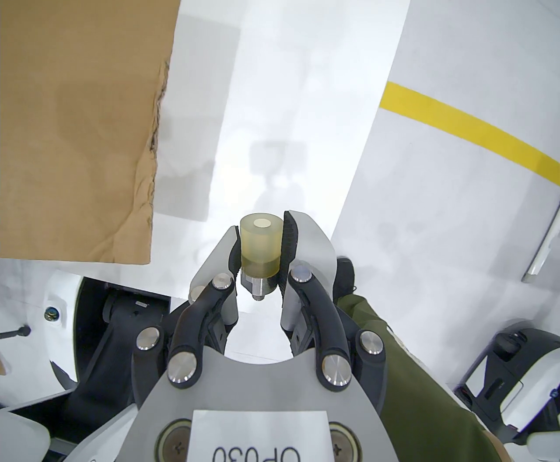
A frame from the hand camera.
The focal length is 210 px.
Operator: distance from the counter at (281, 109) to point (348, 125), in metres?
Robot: 0.086 m.
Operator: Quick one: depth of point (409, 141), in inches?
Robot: 33.8 in.
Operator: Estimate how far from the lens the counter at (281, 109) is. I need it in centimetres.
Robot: 25.0 cm.
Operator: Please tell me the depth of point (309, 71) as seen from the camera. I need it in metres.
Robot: 0.239 m.
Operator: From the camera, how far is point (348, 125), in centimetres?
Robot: 25.6 cm.
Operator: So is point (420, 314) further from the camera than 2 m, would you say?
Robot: No.
